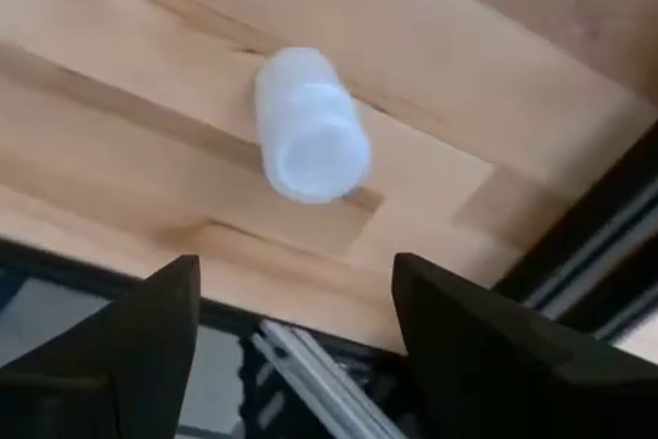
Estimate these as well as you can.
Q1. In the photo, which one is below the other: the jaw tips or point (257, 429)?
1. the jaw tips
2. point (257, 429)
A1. 2

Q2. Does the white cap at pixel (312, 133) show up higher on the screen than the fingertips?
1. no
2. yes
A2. 2

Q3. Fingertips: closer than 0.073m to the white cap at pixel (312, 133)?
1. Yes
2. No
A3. 1

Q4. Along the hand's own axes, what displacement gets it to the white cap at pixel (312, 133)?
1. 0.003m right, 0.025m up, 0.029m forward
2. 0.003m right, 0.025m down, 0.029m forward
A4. 1

